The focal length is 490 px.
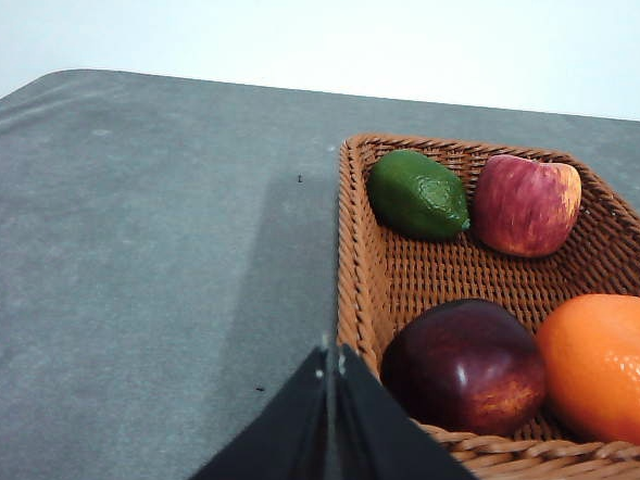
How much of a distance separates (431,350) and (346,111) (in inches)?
19.59

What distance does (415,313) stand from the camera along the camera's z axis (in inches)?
11.92

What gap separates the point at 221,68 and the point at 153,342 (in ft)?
1.68

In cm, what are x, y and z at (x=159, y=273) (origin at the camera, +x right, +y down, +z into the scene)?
(-10.7, 2.2, 33.3)

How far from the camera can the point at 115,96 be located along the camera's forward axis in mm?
622

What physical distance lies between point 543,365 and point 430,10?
560 millimetres

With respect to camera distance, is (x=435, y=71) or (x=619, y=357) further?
(x=435, y=71)

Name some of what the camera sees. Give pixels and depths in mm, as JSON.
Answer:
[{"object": "lighter red apple", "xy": [526, 204], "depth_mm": 322}, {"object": "dark red apple", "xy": [464, 367], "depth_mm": 193}, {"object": "lime", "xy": [417, 196], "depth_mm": 342}]

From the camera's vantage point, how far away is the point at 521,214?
32.4 centimetres

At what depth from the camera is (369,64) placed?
0.68 m

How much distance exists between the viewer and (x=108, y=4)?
0.65 m

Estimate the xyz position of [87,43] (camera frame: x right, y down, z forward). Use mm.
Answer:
(-314, -266, 684)

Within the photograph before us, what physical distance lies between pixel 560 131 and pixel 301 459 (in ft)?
2.21

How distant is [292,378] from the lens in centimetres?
10.7

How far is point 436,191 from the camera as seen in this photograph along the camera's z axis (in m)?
0.34

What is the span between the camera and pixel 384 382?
8.68 inches

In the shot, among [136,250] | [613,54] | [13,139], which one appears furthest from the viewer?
[613,54]

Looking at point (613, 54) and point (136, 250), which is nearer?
point (136, 250)
